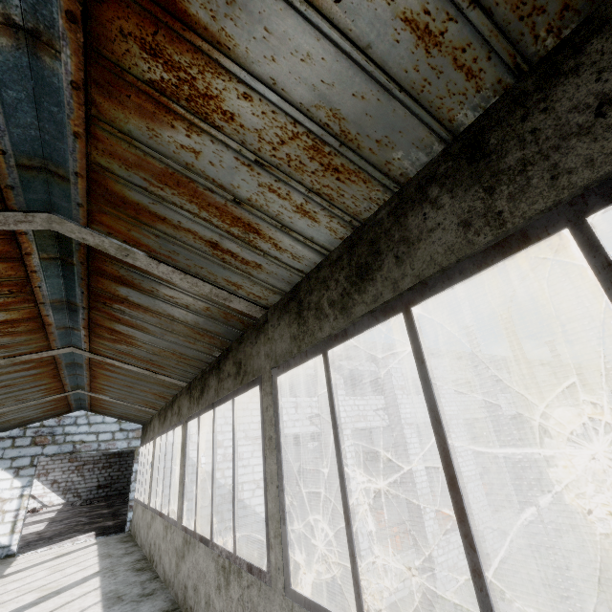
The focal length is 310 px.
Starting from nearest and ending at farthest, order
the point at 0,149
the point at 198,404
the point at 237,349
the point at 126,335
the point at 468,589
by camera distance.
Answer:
the point at 0,149
the point at 237,349
the point at 126,335
the point at 198,404
the point at 468,589

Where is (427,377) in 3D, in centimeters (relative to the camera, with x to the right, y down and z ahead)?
(54, 32, 137)

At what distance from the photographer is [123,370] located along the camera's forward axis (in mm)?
5301

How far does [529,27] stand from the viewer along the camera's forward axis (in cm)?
109

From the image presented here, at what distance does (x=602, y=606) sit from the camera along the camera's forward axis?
11.1 metres

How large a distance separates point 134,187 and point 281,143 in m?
1.05

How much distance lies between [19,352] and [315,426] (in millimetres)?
11203

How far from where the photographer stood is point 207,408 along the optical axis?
13.5 feet

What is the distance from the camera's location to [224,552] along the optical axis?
9.84ft

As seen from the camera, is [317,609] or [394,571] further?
[394,571]

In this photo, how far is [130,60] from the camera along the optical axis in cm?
137

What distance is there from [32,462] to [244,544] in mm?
6844

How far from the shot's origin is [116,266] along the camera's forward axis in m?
2.72

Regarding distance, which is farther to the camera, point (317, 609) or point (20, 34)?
point (317, 609)

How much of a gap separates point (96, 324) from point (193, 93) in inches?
135

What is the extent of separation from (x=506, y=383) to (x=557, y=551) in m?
10.5

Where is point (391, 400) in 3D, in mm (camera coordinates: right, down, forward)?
(4149, 4567, 14836)

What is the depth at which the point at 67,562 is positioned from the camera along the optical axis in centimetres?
656

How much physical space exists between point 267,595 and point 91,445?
9.57m

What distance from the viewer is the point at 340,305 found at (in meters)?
1.96

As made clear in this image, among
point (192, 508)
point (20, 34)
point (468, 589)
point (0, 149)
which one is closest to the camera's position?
point (20, 34)

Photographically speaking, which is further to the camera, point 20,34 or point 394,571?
point 394,571

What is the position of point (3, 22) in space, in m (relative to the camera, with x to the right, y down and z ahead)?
(-1.28, -1.20, 1.29)
